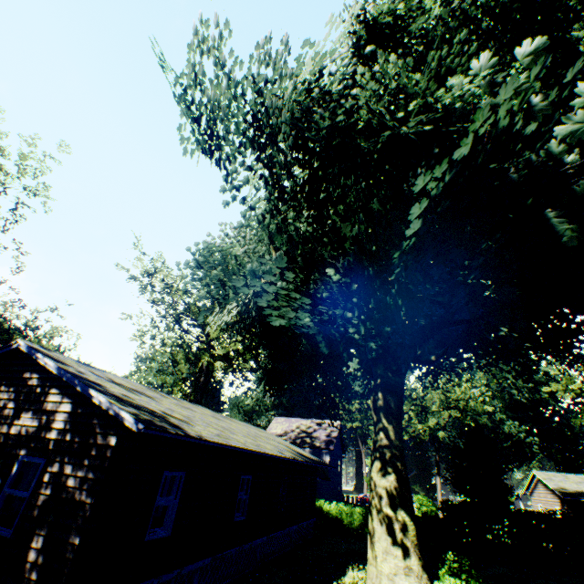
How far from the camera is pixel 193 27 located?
8.22 metres

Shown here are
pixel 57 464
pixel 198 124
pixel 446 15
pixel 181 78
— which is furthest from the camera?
pixel 446 15

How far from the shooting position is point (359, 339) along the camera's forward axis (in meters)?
9.86

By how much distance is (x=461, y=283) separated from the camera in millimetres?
8023

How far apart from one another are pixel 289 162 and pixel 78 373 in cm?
948

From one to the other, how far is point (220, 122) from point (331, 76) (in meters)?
3.77

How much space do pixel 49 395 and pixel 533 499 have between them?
49.8m

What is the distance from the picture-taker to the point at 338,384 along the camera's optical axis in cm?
1880

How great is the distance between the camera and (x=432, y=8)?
9.67 meters

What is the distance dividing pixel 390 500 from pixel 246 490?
20.1ft

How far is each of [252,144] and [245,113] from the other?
0.83 meters

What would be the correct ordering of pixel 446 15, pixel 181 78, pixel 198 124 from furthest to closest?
pixel 446 15 > pixel 198 124 > pixel 181 78

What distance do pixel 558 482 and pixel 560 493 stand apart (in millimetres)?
3212

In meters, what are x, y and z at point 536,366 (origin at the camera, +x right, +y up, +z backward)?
(8.15, -2.48, -9.75)

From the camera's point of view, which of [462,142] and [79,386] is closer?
[462,142]

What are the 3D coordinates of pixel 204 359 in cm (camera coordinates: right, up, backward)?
(-879, -677, -2947)

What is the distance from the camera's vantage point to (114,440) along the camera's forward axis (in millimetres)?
7254

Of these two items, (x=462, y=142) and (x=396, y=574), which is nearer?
(x=462, y=142)

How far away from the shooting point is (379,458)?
12812 mm

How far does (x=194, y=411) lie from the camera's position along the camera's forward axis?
14.0 m

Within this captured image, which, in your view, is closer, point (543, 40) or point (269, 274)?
point (543, 40)

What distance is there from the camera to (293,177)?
10.9m

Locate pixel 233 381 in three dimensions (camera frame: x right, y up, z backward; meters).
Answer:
(-6.35, -9.69, -31.48)
